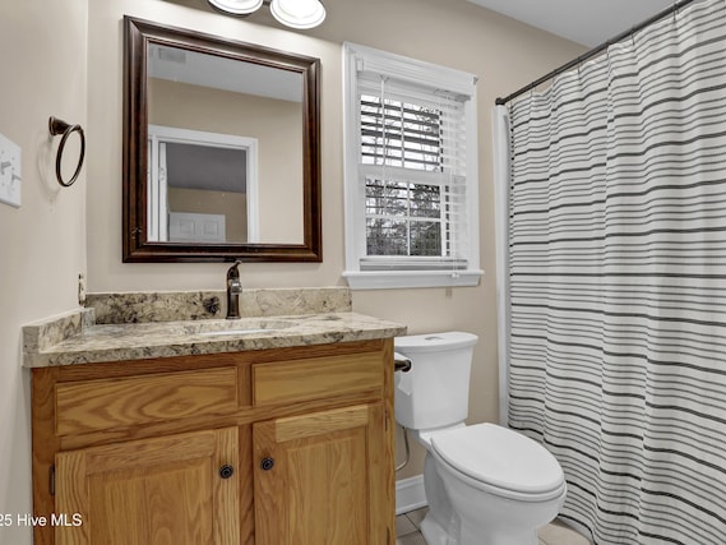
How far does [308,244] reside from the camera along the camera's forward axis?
1686 mm

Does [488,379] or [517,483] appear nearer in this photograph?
[517,483]

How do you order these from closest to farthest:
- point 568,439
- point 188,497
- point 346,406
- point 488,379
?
point 188,497
point 346,406
point 568,439
point 488,379

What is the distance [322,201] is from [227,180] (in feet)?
1.29

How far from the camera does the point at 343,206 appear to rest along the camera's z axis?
177 centimetres

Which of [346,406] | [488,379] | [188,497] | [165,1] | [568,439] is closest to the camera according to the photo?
[188,497]

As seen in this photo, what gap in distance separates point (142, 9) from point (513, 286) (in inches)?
79.6

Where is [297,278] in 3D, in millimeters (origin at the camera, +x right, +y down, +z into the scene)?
(-276, 27, 1684)

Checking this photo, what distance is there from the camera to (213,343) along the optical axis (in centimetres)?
103

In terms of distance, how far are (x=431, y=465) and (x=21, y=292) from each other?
1505 millimetres

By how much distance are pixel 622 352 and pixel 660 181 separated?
65 cm

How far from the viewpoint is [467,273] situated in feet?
6.65

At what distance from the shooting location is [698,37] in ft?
4.16

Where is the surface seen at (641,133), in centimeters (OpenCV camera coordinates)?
(106, -53, 146)

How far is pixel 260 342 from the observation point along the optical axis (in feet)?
3.53

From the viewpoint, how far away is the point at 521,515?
1.19 meters

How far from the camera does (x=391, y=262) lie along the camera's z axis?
1882mm

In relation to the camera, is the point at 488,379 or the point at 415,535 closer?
the point at 415,535

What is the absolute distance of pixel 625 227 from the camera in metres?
1.49

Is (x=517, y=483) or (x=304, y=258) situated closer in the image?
(x=517, y=483)

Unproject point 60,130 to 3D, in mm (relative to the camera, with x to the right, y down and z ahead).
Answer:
(-833, -391, 1106)

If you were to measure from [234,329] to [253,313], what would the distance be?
6.8 inches

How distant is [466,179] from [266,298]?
122cm
